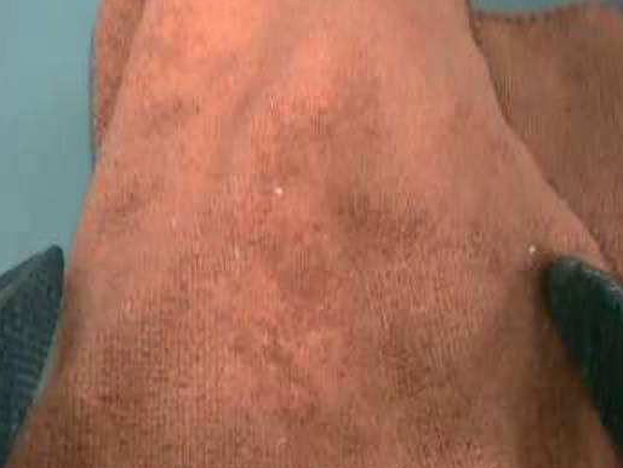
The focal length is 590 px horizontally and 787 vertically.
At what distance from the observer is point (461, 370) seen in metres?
0.121

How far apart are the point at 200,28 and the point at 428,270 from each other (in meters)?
0.088

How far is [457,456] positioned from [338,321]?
0.098 ft

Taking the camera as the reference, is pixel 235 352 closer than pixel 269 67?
Yes

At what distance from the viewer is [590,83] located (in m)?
0.186

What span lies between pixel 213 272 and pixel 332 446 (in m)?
0.036

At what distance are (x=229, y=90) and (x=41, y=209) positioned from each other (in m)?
0.055

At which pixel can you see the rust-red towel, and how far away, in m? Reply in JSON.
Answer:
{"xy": [325, 292], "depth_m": 0.127}

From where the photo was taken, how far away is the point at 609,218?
0.158 m

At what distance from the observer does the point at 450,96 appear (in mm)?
157

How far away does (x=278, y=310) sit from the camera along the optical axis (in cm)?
12.3

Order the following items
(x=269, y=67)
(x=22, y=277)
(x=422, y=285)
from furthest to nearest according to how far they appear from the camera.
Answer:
(x=269, y=67) → (x=422, y=285) → (x=22, y=277)

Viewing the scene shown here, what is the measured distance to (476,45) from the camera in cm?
18.6

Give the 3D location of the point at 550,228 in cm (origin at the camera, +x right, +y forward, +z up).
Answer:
(5.4, 14.1, 0.1)

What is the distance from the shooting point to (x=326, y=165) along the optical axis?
140 millimetres

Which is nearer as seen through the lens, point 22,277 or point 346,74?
point 22,277

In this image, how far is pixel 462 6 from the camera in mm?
192

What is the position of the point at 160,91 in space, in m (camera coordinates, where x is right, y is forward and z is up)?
(-0.041, 0.157, 0.029)
